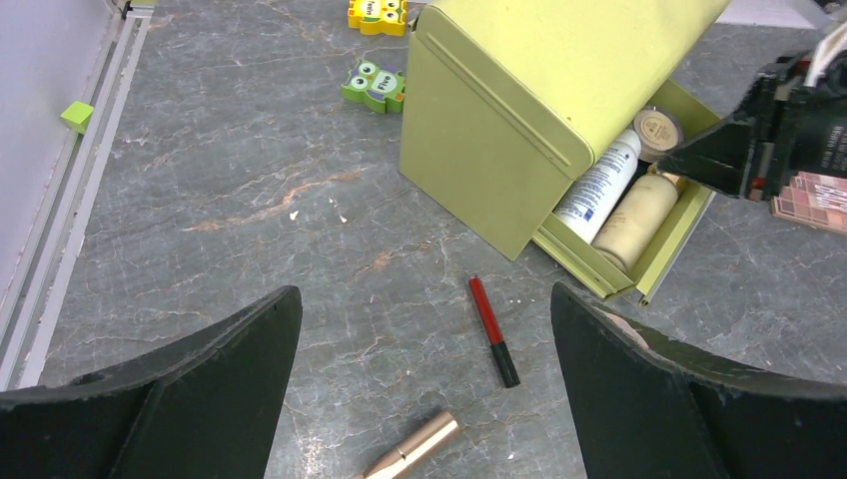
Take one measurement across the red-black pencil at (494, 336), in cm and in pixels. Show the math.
True size ≈ 10.1 cm
Opposite edges: (472, 277), (513, 387)
Size in the image = √((513 − 472)² + (387 − 277)²) = 117 px
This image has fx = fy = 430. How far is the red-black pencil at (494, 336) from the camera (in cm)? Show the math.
Distance from the camera = focal length × true size / size in the image = 430 × 10.1 / 117 = 37.1 cm
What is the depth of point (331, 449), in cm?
33.6
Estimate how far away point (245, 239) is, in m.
0.401
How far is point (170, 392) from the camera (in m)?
0.072
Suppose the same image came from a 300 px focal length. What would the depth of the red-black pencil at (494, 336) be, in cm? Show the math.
Distance from the camera = focal length × true size / size in the image = 300 × 10.1 / 117 = 25.9 cm
